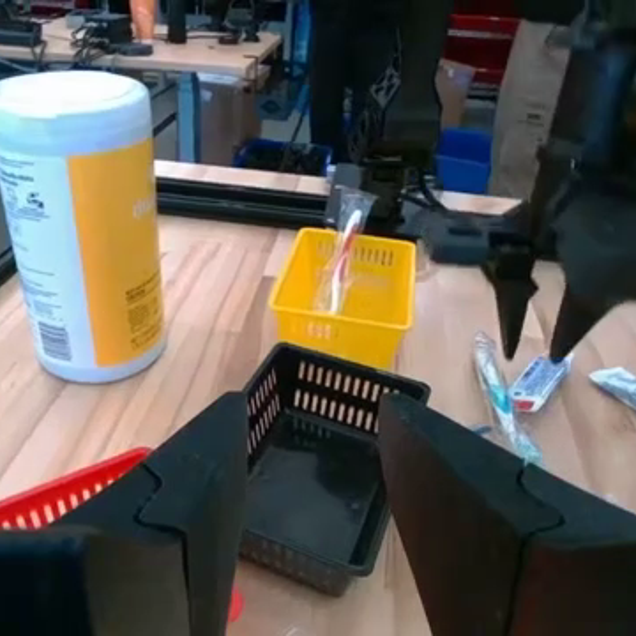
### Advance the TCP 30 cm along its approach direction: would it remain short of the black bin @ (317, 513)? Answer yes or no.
No.

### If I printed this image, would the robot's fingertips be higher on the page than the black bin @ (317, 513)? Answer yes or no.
Yes.

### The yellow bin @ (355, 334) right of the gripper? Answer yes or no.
Yes.

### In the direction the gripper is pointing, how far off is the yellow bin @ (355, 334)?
The fingertips would draw level with the yellow bin @ (355, 334) after a forward move of 12.9 in.

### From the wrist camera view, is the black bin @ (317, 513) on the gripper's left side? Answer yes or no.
No.

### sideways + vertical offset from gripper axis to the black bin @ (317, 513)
Aligning the claw with the black bin @ (317, 513) in the gripper's own frame takes 0.9 in right and 7.1 in down.

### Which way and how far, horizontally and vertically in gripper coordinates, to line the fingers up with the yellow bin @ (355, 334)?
The sideways and vertical offset from the gripper's axis to the yellow bin @ (355, 334) is 2.4 in right and 4.2 in down.

